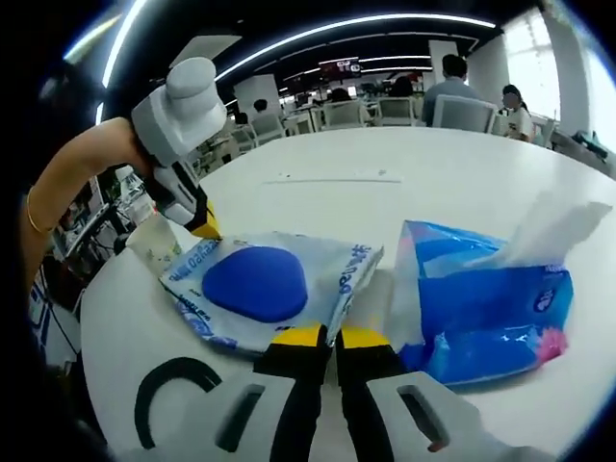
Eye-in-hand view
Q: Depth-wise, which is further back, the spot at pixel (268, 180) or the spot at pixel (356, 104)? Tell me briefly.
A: My answer is the spot at pixel (356, 104).
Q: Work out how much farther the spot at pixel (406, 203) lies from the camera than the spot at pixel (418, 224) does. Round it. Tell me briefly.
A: 5 in farther.
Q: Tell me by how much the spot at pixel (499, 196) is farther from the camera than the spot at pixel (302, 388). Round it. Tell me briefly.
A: Estimated 7 in.
